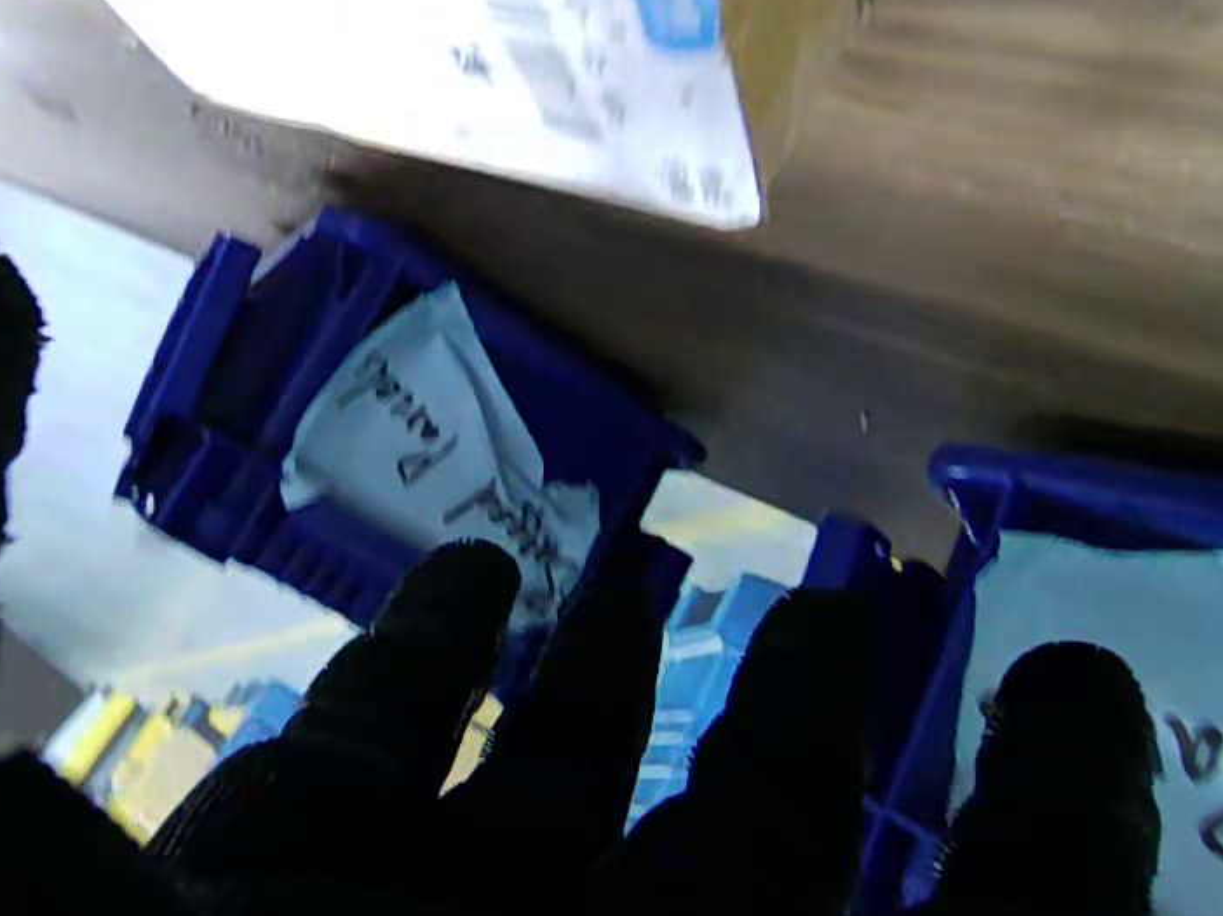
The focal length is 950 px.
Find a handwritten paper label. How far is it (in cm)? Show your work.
Pixel: (417, 450)
Edge pixels: (333, 376), (596, 513)
Size in pixels = sqrt((596 - 333)^2 + (513 - 376)^2) = 297 px
Real size: about 12.1 cm
Depth = focal length * real size / size in pixels = 950 * 12.1 / 297 = 38.7 cm
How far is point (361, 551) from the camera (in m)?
0.356
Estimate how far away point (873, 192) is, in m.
0.197
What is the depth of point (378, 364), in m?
0.361
